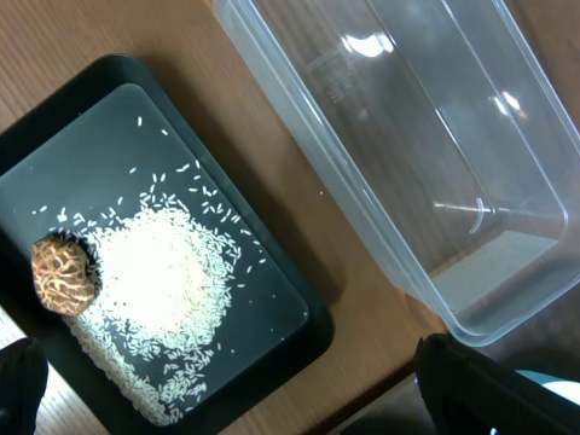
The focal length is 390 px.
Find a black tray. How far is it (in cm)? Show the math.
Location: (53, 164)
Opposite edges: (19, 121), (242, 412)
Size in the image = √((242 - 19)² + (412 - 121)²) = 367 px
True size ≈ 28.5 cm
Distance = focal length × true size / size in the image = 390 × 28.5 / 367 = 30.3 cm
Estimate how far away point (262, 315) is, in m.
0.33
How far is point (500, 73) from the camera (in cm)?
25.8
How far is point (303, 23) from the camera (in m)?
0.32
